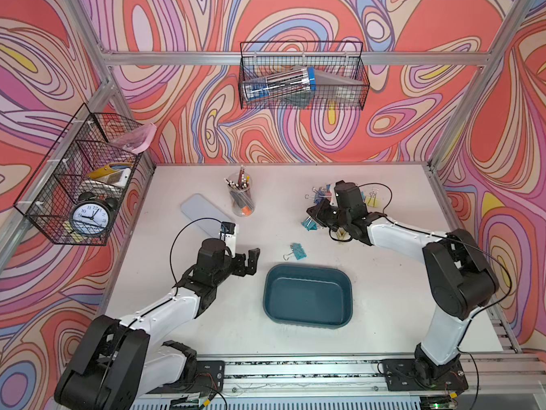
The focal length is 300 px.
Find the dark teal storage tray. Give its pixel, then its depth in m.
(295, 296), 0.890 m
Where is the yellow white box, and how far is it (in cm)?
(118, 174), 76.0 cm
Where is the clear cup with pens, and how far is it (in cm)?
(241, 194), 98.2 cm
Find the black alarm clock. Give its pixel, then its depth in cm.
(90, 218), 68.5 cm
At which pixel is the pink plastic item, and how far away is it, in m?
(137, 141), 0.786 m
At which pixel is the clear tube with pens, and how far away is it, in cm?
(303, 80), 79.4 cm
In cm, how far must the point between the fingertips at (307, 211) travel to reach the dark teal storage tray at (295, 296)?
26.1
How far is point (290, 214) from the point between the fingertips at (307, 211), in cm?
13.3
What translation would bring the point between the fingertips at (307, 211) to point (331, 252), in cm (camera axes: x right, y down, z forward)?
8.2, 13.6, 2.9
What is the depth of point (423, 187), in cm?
117.9
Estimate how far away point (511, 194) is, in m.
0.849
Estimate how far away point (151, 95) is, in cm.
102.0
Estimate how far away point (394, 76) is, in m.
0.989
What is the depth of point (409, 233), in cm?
59.3
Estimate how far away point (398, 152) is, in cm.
123.9
